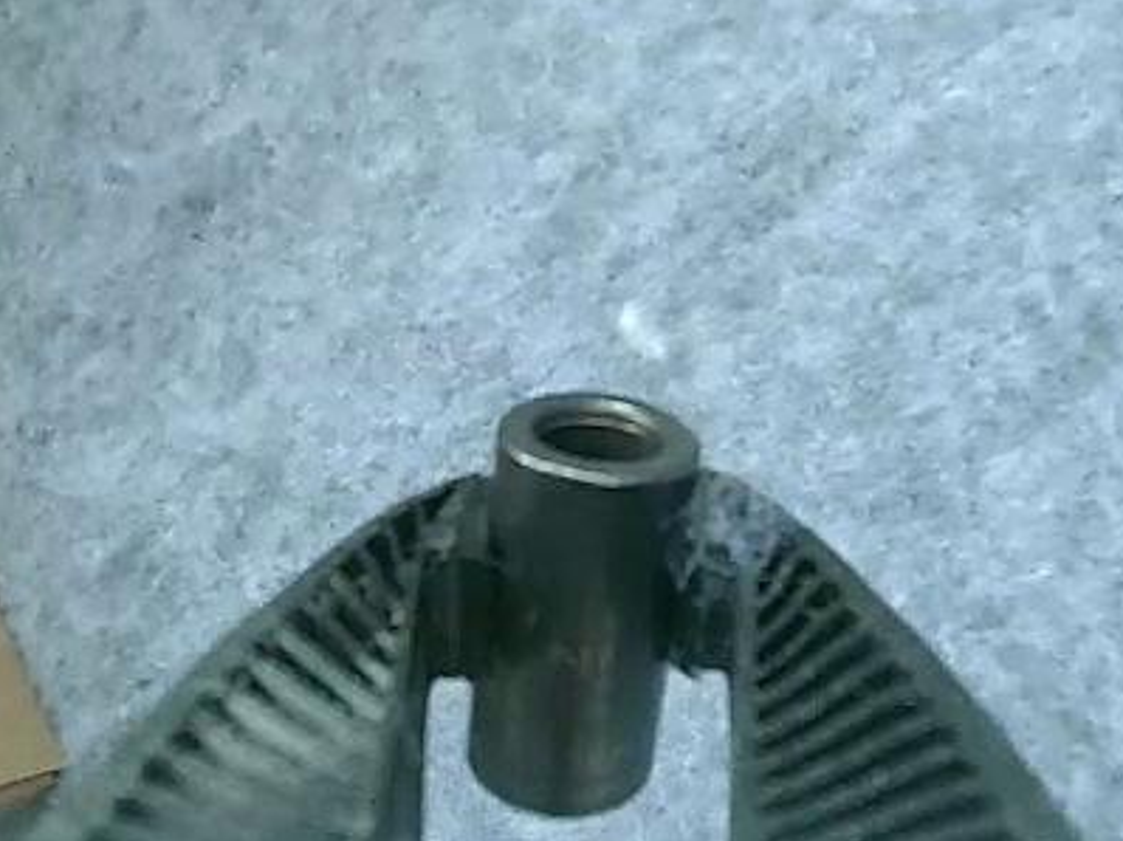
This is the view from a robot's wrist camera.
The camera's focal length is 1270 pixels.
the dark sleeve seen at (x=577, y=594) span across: 1.7 cm.
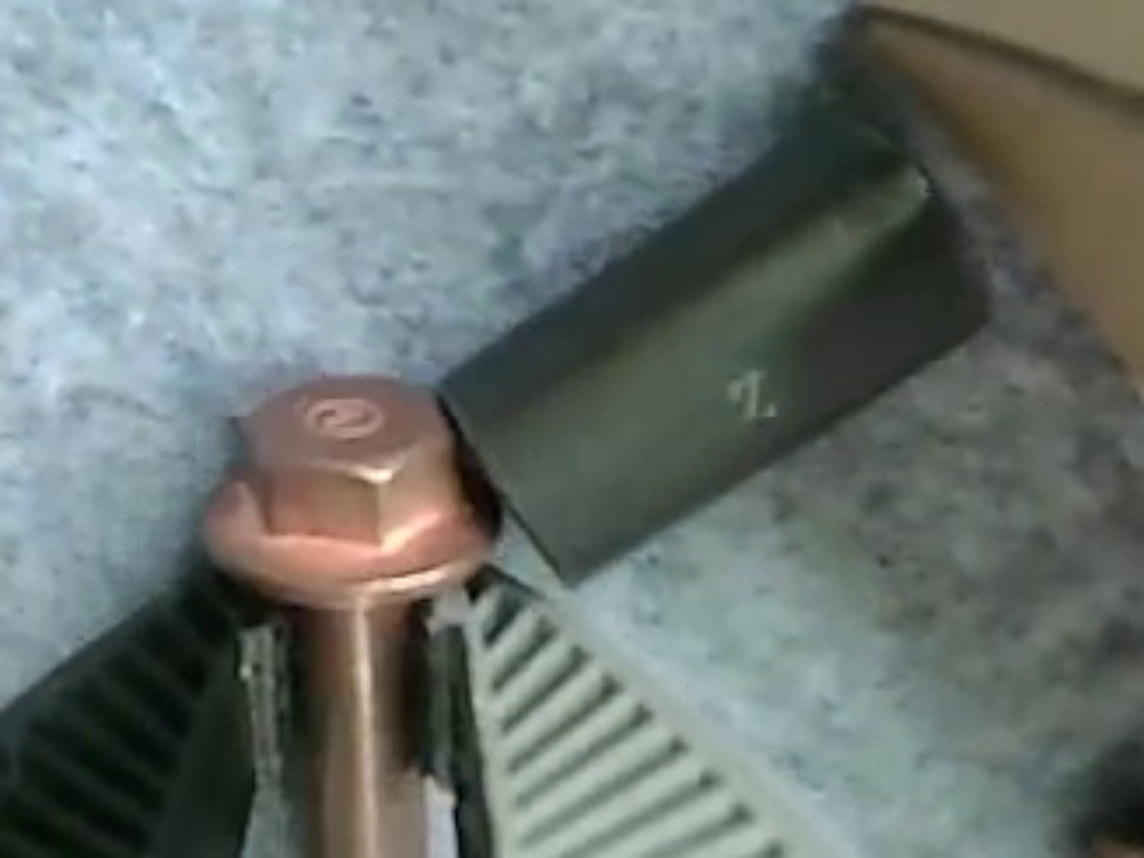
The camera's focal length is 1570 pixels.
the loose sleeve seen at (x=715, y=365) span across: 1.7 cm.
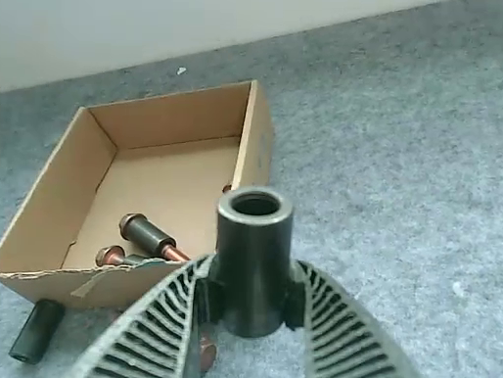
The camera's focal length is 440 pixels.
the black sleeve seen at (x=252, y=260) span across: 1.8 cm.
